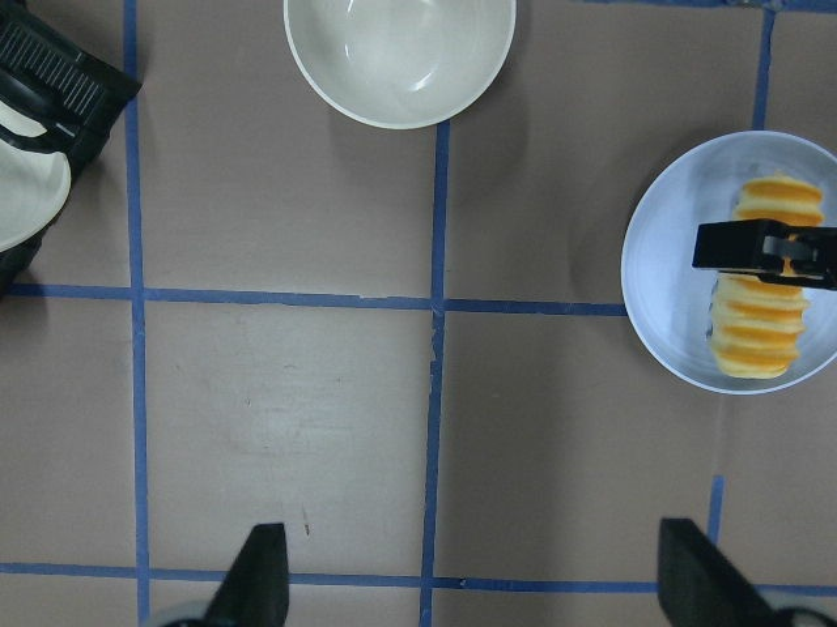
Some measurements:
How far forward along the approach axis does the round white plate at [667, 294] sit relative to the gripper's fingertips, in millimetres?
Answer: 333 millimetres
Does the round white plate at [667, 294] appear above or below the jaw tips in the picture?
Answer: above
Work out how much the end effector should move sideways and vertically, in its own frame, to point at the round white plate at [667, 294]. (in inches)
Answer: right 7.1 inches and up 1.5 inches
